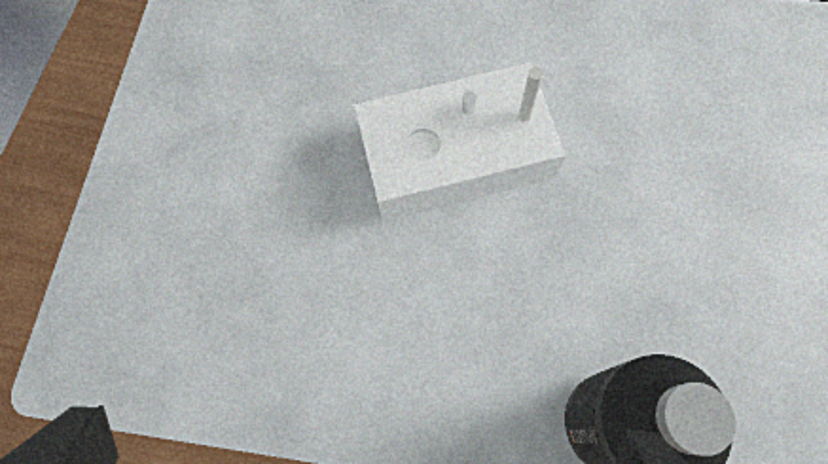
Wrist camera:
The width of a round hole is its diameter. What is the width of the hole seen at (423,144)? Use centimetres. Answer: 2.5 cm.
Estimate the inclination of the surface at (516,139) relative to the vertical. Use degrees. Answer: 90 deg.
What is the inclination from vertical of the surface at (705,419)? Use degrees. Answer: 90 deg.
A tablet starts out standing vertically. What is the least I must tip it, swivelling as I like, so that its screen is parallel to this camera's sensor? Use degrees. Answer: 73 deg.
